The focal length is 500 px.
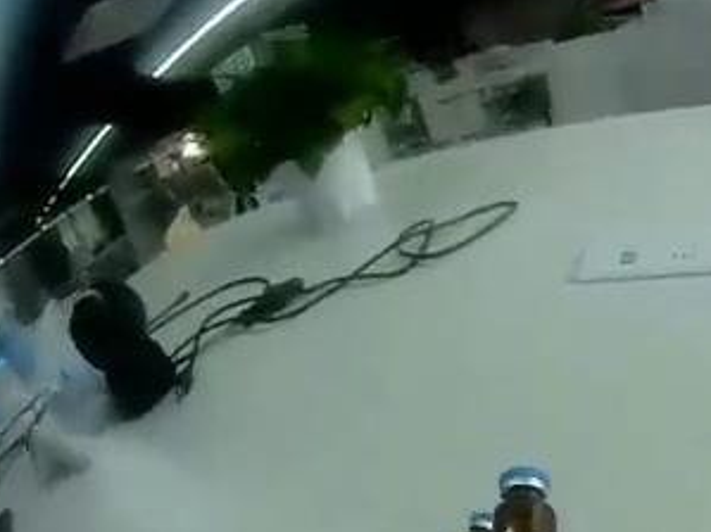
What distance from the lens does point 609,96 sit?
3.393 ft

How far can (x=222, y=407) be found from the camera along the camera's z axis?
41.8cm

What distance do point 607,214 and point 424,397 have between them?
259 millimetres

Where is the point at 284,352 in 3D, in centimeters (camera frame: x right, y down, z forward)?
(-6.7, 7.6, 45.4)

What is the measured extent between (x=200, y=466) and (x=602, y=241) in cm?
36.6

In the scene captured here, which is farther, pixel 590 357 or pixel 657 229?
pixel 657 229

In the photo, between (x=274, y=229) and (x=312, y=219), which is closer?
(x=312, y=219)

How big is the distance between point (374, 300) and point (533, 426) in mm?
249

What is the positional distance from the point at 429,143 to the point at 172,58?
2.933 meters

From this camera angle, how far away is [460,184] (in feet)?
2.337

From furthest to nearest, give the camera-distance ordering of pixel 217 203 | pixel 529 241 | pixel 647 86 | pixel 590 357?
pixel 217 203 > pixel 647 86 > pixel 529 241 > pixel 590 357

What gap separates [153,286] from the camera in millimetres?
1151

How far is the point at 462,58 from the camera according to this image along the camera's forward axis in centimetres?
470.2

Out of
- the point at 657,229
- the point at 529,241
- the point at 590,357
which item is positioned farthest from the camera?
the point at 529,241

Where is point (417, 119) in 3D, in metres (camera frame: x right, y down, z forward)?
(0.535, -1.433, 4.801)

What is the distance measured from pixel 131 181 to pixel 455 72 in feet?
12.284

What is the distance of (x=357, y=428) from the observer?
11.80 inches

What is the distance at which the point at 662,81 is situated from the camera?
3.159 feet

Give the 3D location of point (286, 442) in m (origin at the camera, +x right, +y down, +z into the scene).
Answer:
(-0.052, 0.114, 0.323)

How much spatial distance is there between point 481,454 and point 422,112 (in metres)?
4.817

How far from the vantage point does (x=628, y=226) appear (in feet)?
1.240

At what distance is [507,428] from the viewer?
23.9cm

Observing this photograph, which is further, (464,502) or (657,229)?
(657,229)
